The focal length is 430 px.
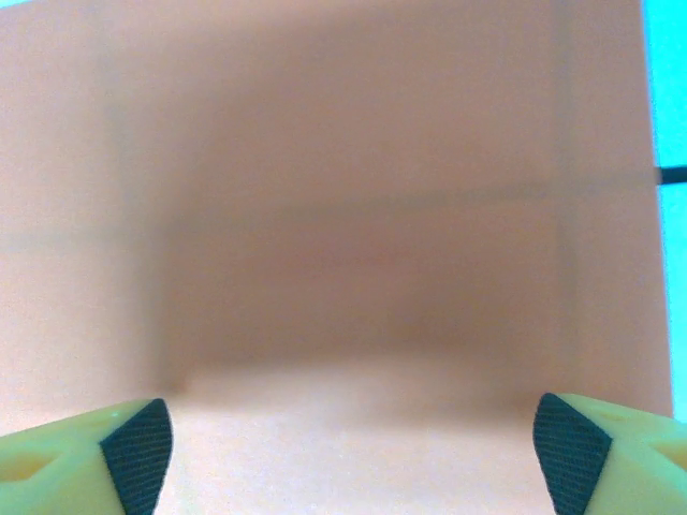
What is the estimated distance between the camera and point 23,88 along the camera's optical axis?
100mm

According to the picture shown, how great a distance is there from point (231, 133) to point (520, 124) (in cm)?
6.5

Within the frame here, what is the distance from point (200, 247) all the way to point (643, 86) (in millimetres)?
106

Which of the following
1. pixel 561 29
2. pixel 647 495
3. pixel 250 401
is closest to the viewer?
pixel 647 495

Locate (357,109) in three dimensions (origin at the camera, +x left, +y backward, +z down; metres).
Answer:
(-0.003, -0.095, -0.034)

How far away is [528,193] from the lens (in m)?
0.096

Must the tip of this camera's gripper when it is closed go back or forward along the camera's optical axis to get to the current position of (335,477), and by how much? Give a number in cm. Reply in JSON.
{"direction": "forward", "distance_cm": 1.9}

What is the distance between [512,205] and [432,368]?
0.043 metres

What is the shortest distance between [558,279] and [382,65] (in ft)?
0.207

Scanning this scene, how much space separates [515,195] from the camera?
9.6cm

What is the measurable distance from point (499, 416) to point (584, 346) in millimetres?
27

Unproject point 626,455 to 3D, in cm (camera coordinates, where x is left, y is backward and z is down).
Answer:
(-4.4, -6.5, 3.0)

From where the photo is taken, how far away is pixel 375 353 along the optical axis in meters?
0.105

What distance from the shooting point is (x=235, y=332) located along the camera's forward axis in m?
0.107

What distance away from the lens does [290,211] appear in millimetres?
100

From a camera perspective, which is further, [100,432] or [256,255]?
[256,255]

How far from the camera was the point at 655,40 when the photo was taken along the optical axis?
0.088 metres

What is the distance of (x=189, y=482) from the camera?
11.5 cm

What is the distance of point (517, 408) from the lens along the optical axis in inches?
4.12

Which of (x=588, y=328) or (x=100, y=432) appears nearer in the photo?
(x=100, y=432)

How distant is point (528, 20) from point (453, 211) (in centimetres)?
4.3

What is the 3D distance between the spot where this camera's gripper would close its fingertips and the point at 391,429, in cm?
2.0

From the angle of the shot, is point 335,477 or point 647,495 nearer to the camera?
point 647,495

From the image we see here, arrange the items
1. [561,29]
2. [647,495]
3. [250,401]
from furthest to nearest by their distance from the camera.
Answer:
[250,401], [561,29], [647,495]

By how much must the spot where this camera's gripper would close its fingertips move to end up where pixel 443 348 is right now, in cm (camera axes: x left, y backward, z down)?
(-2.2, -1.0, -1.3)

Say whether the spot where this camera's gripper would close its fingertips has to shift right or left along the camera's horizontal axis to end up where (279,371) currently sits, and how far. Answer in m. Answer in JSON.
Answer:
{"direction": "left", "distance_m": 0.018}

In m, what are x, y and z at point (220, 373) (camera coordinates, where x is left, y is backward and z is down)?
(0.032, -0.109, 0.029)
